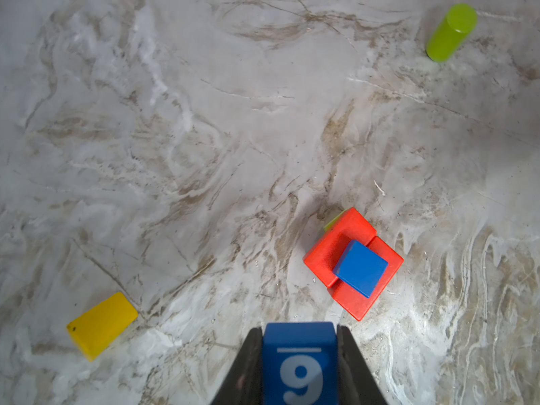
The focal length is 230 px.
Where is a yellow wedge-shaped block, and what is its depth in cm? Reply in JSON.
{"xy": [100, 325], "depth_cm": 19.9}
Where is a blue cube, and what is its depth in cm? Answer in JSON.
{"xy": [300, 346], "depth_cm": 8.5}
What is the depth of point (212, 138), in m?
0.238
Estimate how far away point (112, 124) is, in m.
0.237
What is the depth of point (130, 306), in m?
0.217
